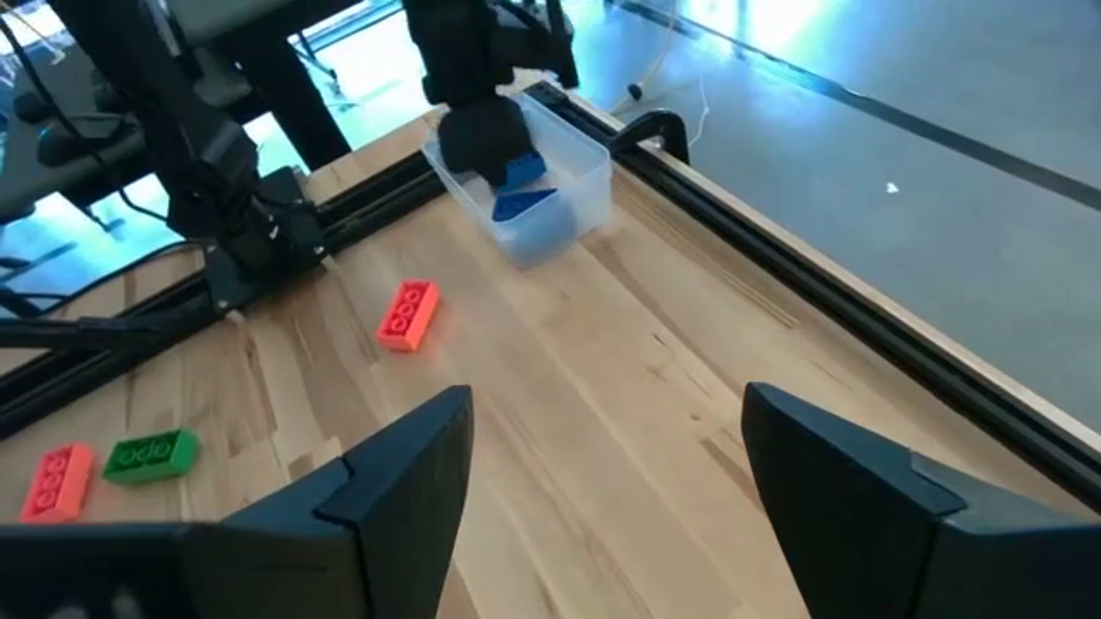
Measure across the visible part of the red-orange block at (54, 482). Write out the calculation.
Actual size ≈ 4.6 cm
Opposite edges: (33, 478), (84, 490)
Size in the image = √((84 - 33)² + (490 - 478)²) = 52 px
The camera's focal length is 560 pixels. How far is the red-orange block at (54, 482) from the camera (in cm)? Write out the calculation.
Depth = focal length × actual size / size in the image = 560 × 4.6 / 52 = 49.5 cm
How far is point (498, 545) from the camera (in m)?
0.37
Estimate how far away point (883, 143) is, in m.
1.80
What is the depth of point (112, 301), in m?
0.65
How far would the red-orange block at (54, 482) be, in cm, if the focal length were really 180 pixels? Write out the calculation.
Depth = focal length × actual size / size in the image = 180 × 4.6 / 52 = 15.9 cm
